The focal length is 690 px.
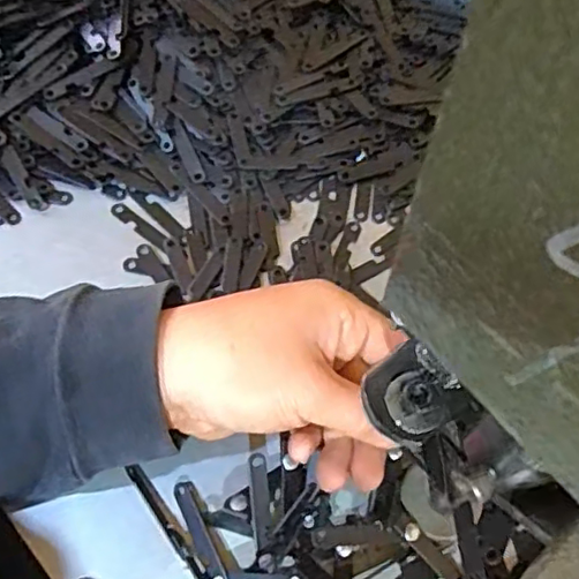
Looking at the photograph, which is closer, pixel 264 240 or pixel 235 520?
pixel 235 520

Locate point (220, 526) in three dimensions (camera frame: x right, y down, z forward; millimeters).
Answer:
(-31, 109, 326)

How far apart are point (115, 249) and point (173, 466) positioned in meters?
0.124

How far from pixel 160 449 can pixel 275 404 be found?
0.175 feet

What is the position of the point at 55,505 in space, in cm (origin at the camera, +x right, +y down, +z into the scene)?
(-10.6, 10.0, 33.4)

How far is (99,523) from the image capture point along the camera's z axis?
331 mm

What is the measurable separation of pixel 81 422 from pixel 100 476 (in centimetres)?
7.8

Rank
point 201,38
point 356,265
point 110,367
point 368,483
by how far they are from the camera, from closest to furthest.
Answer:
point 110,367 < point 368,483 < point 356,265 < point 201,38

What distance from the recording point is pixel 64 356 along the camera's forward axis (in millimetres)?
267

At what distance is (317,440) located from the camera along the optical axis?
0.306 metres

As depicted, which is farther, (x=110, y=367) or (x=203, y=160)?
(x=203, y=160)

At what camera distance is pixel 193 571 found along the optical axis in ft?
1.047

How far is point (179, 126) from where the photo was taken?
41.5cm

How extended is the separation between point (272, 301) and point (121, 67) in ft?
0.691

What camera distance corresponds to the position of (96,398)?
0.267 metres

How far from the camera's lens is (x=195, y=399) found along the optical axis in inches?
10.79

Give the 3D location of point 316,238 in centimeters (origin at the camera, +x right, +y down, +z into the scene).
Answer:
(1.6, -2.9, 38.7)

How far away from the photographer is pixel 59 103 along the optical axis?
41.6 cm

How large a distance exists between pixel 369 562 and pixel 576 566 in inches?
6.49

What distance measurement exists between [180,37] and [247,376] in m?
0.251

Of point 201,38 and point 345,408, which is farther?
point 201,38

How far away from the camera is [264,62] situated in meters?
0.427

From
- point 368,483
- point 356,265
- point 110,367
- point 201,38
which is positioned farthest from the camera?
point 201,38
